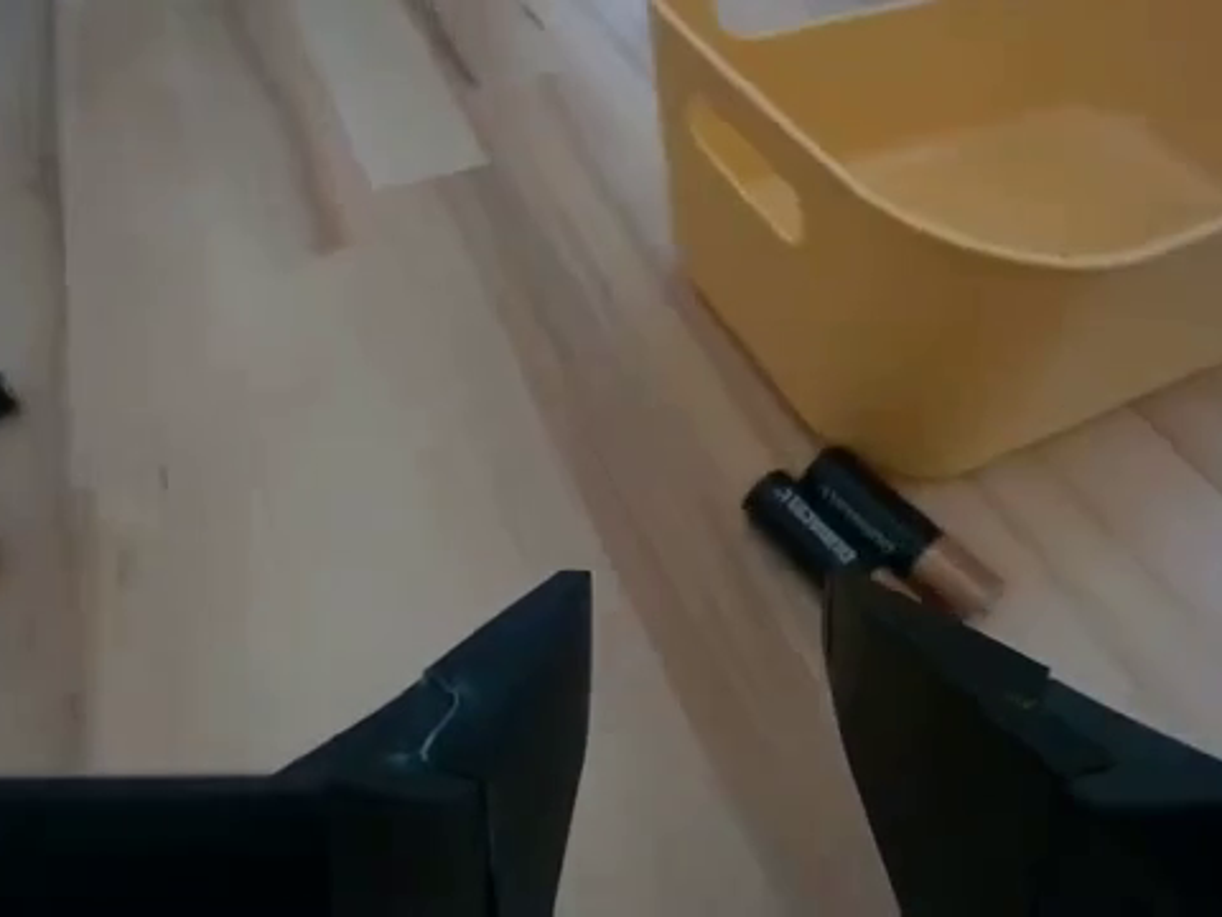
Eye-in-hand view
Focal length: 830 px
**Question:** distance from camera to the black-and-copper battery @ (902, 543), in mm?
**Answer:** Depth: 177 mm.

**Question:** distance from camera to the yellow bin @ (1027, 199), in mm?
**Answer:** Depth: 266 mm.

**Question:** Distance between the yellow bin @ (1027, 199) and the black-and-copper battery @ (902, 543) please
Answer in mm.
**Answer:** roughly 153 mm

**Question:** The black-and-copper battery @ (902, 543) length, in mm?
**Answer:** Estimated 48 mm.

